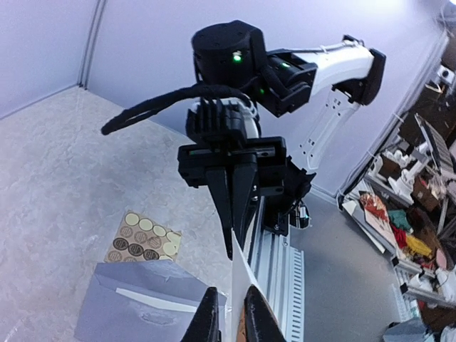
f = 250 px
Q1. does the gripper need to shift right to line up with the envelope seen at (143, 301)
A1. nope

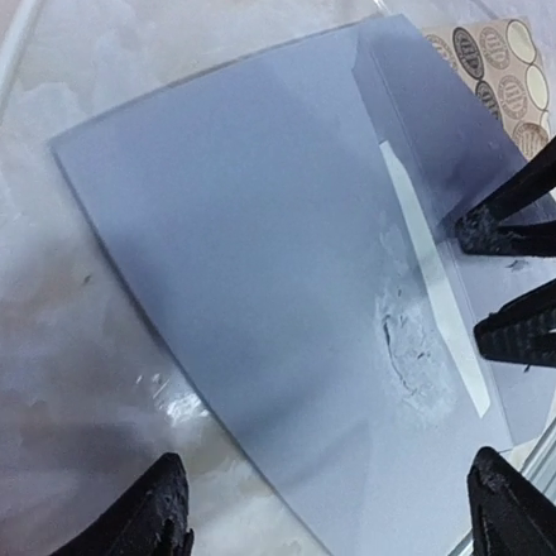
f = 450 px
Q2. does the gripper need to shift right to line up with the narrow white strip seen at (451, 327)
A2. yep

